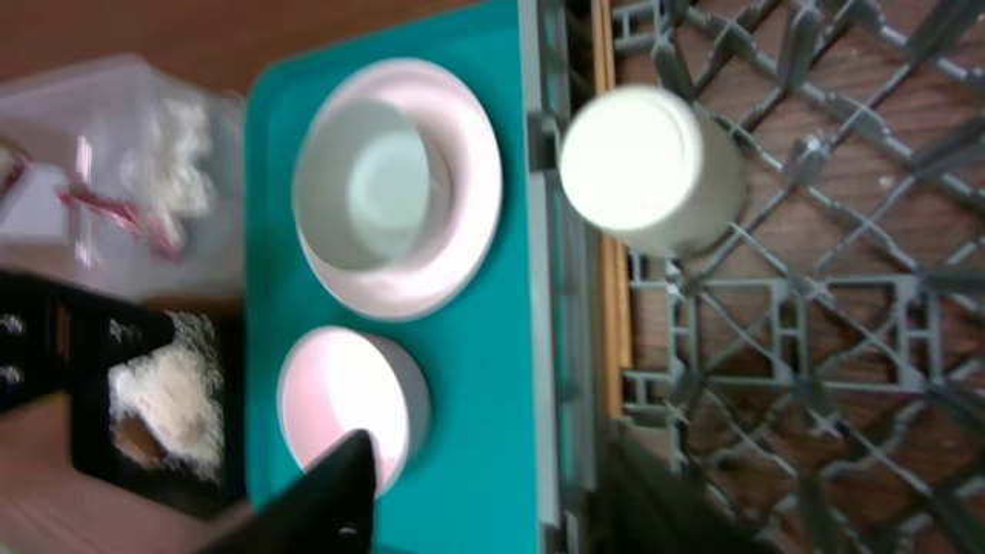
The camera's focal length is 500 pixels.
Operator: width of the cup?
Robot: 2.2 in
Operator: If you stretched a string from the cup at pixel (647, 160) straight to the napkin at pixel (171, 154), how long would it be?
Robot: 17.4 in
Operator: What's the distance from my viewpoint to the napkin?
Robot: 17.8 in
Operator: Depth to the cup, please.
Robot: 7.5 in
